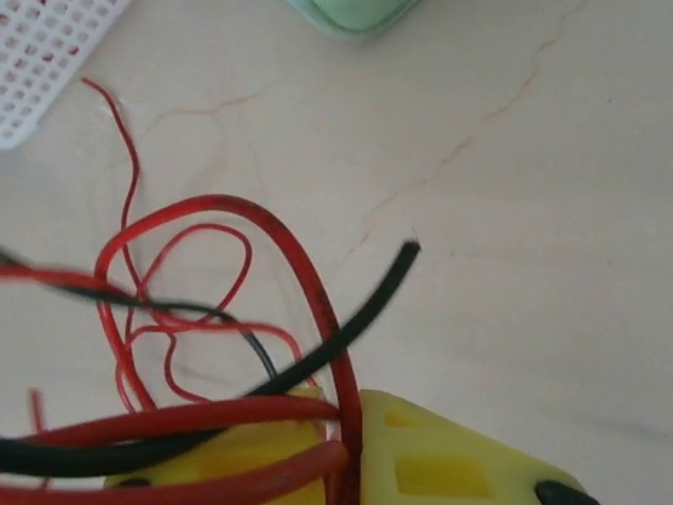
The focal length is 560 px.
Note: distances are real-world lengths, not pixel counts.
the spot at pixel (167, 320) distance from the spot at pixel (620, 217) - 23.2 cm
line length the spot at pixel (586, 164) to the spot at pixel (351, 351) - 13.4 cm
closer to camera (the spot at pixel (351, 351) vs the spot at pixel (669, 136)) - the spot at pixel (669, 136)
